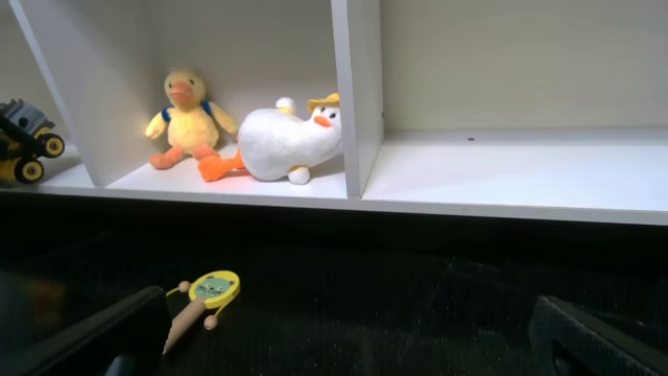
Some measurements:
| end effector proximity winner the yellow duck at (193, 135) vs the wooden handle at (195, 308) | wooden handle |
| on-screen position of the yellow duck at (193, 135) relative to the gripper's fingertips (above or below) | above |
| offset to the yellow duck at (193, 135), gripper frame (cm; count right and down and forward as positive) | [-19, 7, 35] |
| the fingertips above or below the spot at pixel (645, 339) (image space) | above |
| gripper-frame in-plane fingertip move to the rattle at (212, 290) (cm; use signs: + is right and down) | [-12, 17] |
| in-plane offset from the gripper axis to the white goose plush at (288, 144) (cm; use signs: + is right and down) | [-5, 5] |
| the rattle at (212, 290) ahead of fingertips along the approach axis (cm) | 17 |
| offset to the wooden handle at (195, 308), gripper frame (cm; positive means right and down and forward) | [-13, 17, 15] |
